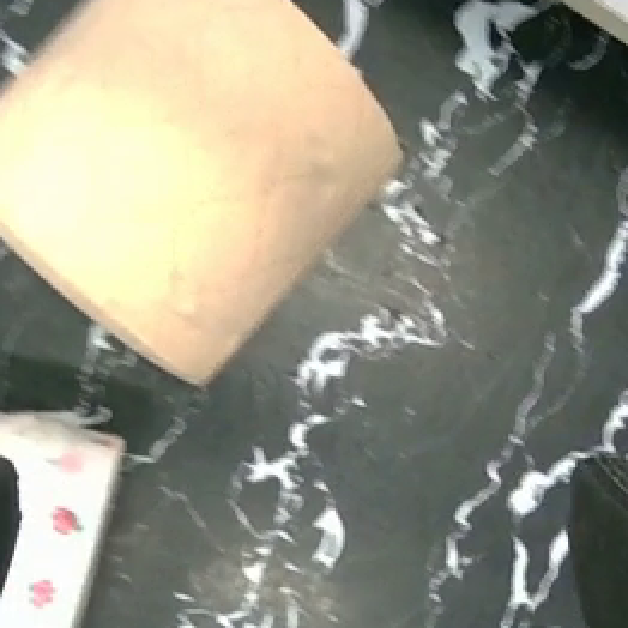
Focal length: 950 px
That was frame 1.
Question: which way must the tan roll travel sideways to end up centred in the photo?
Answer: right

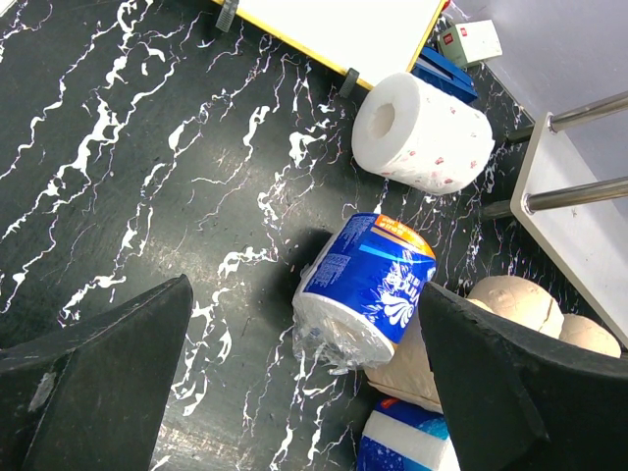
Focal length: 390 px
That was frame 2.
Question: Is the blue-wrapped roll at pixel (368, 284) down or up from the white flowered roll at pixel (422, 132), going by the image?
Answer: down

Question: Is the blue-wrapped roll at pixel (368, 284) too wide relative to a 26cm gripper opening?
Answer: no

